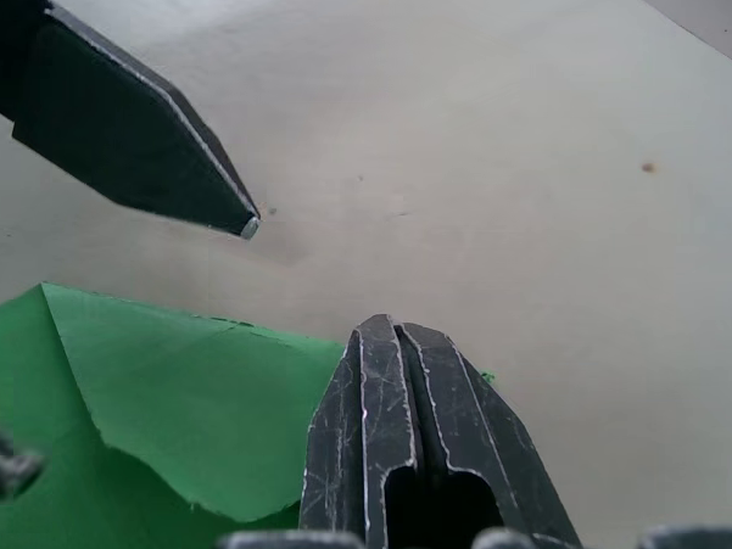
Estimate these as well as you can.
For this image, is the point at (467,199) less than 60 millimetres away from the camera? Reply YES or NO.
NO
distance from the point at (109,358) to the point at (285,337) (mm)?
37 millimetres
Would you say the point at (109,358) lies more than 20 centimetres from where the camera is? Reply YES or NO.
NO
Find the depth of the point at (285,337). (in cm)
10.4 centimetres
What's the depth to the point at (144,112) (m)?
0.087 metres
